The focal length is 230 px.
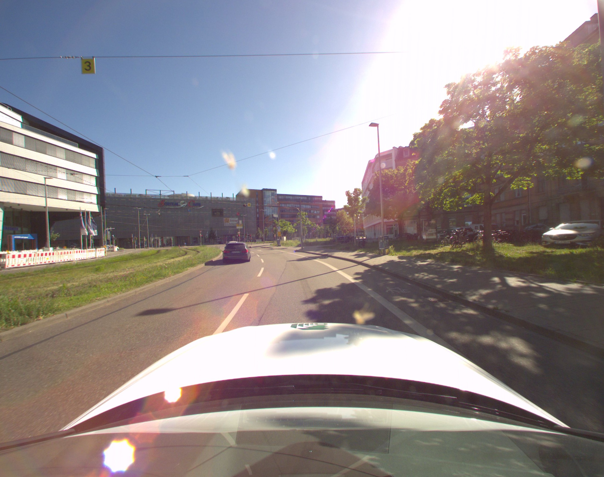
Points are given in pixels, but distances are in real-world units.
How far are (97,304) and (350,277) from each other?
284 inches

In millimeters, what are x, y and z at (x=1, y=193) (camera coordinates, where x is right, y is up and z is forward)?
(-45003, 6418, 33350)

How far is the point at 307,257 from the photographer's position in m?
17.8

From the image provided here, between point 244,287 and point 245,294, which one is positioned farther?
point 244,287

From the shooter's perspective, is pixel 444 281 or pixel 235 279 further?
pixel 235 279

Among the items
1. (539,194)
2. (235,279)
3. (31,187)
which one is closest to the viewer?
(235,279)

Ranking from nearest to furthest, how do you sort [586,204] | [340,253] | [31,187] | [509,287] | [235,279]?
[509,287] < [235,279] < [340,253] < [586,204] < [31,187]

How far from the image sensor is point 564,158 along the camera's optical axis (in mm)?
9924

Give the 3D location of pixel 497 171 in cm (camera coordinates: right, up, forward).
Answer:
(1177, 401, 1391)

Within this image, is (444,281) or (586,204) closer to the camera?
(444,281)

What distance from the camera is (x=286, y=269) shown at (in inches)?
435

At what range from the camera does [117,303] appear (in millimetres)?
5759

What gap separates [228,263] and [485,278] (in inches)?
515

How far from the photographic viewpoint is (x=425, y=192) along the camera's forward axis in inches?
701

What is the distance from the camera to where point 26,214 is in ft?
139

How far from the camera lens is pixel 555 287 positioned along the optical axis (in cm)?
513

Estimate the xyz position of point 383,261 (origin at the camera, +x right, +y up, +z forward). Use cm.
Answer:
(395, -123, 1157)

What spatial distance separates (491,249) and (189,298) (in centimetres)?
1445

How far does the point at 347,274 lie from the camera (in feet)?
29.5

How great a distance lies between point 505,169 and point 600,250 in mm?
6852

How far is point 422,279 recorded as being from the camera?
7.25 meters

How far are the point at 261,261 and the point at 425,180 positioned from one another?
11753 mm

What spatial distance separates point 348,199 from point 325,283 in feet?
54.6
